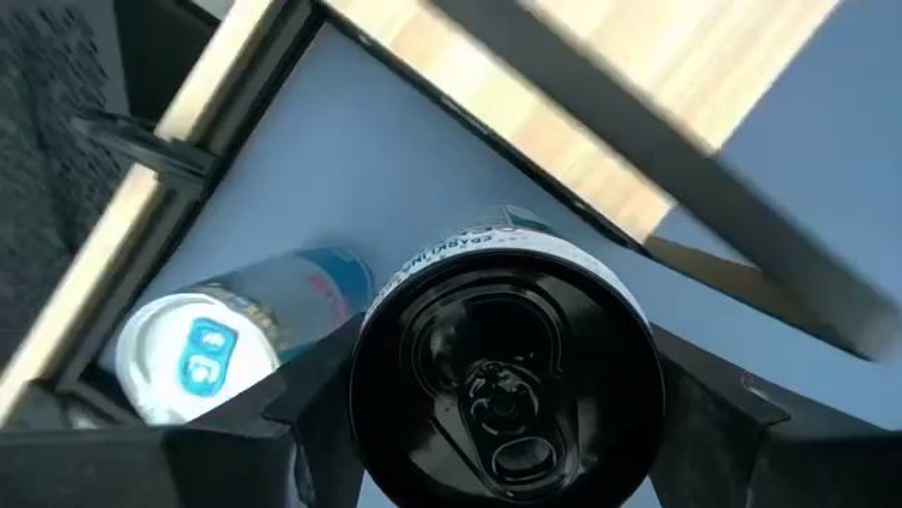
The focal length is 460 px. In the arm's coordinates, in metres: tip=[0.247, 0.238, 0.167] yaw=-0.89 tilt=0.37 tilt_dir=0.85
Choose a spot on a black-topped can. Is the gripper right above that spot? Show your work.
Black-topped can: at (508, 381)
Going straight down, the gripper lands at: (497, 338)
Offset right in the picture: about 0.002 m
Offset up in the picture: about -0.003 m
Picture right, in the arm's axes = (cos(yaw), sin(yaw)) = (cos(-0.89), sin(-0.89)) = (0.629, -0.777)
Picture up, in the arm's axes = (-sin(yaw), cos(yaw)) = (0.777, 0.629)
Move = offset right * picture right + offset up * picture up = 0.002 * (0.629, -0.777) + (-0.003) * (0.777, 0.629) = (-0.001, -0.003) m
Goal = tip + move = (0.247, 0.238) + (-0.001, -0.003) = (0.246, 0.235) m
Length of the move = sqrt((-0.001)^2 + (-0.003)^2) = 0.003 m
Lined up (within 0.02 m)? 0.003 < 0.02, so yes
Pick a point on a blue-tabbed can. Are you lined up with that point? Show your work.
Blue-tabbed can: at (198, 352)
Going straight down, the gripper lands at: (497, 338)
Offset right in the picture: about -0.090 m
Offset up in the picture: about -0.009 m
Picture right, in the arm's axes = (cos(yaw), sin(yaw)) = (cos(-0.89), sin(-0.89)) = (0.629, -0.777)
Picture up, in the arm's axes = (-sin(yaw), cos(yaw)) = (0.777, 0.629)
Move = offset right * picture right + offset up * picture up = -0.090 * (0.629, -0.777) + (-0.009) * (0.777, 0.629) = (-0.064, 0.064) m
Goal = tip + move = (0.247, 0.238) + (-0.064, 0.064) = (0.183, 0.302) m
Length of the move = sqrt((-0.064)^2 + 0.064^2) = 0.091 m
Lined up (within 0.02 m)? 0.091 >= 0.02, so no
